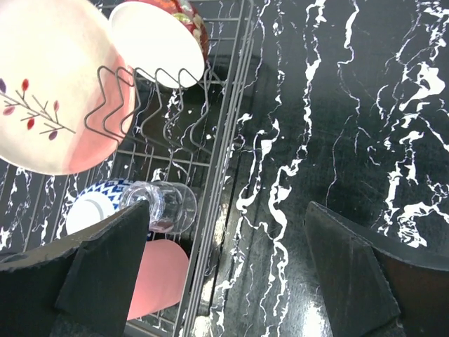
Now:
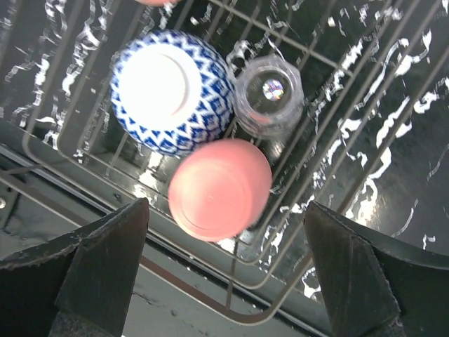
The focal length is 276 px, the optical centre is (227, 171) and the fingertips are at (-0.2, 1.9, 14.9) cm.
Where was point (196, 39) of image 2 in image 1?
[114, 181]
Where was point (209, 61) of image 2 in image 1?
[119, 193]
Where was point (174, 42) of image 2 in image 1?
[95, 189]
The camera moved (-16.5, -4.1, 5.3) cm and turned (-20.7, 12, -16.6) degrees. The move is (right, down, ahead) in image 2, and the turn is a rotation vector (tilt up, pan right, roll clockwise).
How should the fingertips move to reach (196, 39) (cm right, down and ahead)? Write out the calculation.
Same point in image 1: (114, 181)
Lens distortion: small
Without the rotation = (114, 181) rotated by (20.7, -12, 16.6) degrees = (44, 23)
Disparity in x = 44 - 196 = -152 px
Pixels from centre = 44 - 227 = -183 px
Depth = (focal length · move right - pixels from centre · move ahead) / disparity = (276 · (-16.5) - (-183) · 5.3) / (-152) = (-4554 - (-969.9)) / (-152) = -3584.1 / (-152) = 23.6 cm
Right of the camera = (x - centre x) · depth / focal length = (196 - 227) · 23.6 / 276 = -2.7 cm
Down from the camera = (y - centre y) · depth / focal length = (39 - 171) · 23.6 / 276 = -11.3 cm
Offset = (right, down, depth) - fingertips = (-2.7, -11.3, 23.6) - (-0.2, 1.9, 14.9) = (-2.5, -13.2, 8.7) cm
Is that point where the fingertips would close? no
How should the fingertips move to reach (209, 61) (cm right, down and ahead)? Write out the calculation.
Same point in image 1: (119, 193)
Lens distortion: small
Without the rotation = (119, 193) rotated by (20.7, -12, 16.6) degrees = (49, 40)
Disparity in x = 49 - 209 = -160 px
Pixels from centre = 49 - 227 = -178 px
Depth = (focal length · move right - pixels from centre · move ahead) / disparity = (276 · (-16.5) - (-178) · 5.3) / (-160) = (-4554 - (-943.4)) / (-160) = -3610.6 / (-160) = 22.6 cm
Right of the camera = (x - centre x) · depth / focal length = (209 - 227) · 22.6 / 276 = -1.5 cm
Down from the camera = (y - centre y) · depth / focal length = (61 - 171) · 22.6 / 276 = -9.0 cm
Offset = (right, down, depth) - fingertips = (-1.5, -9.0, 22.6) - (-0.2, 1.9, 14.9) = (-1.3, -10.9, 7.7) cm
Is that point where the fingertips would close? no
